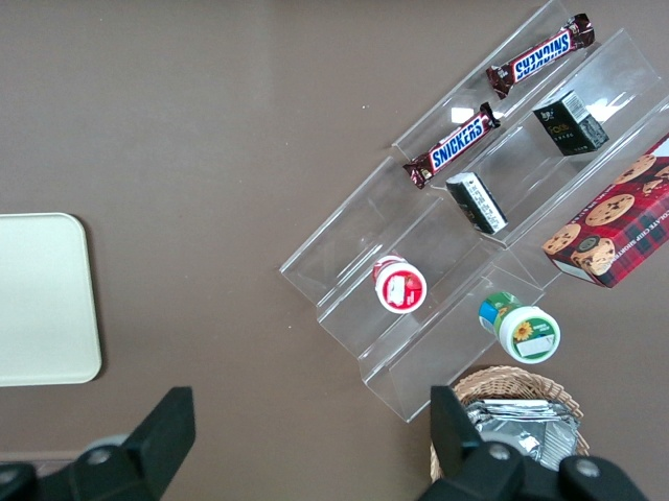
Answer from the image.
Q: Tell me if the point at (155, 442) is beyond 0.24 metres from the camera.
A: No.
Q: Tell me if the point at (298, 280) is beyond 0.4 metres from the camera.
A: Yes.
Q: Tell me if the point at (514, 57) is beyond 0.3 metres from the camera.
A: Yes.
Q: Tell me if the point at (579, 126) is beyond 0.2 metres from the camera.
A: Yes.
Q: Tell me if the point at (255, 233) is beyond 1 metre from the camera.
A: No.
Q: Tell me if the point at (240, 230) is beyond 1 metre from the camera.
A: No.
